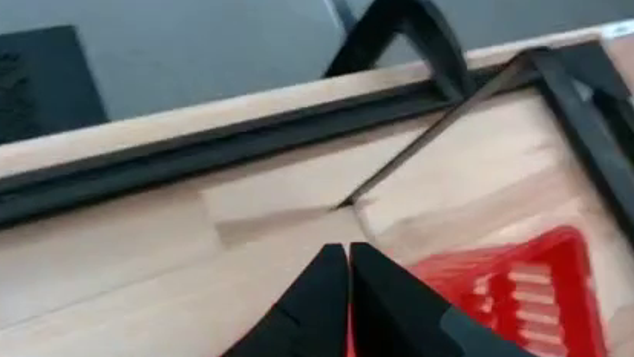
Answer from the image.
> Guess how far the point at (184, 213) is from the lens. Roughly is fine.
10 inches
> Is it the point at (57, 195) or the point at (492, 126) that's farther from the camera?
The point at (492, 126)
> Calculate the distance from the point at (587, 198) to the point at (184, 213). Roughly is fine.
12 inches
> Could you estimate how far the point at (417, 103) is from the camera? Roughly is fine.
14 inches
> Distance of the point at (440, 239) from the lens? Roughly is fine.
13 inches
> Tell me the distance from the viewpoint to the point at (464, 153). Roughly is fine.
14 inches
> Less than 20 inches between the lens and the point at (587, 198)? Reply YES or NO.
YES
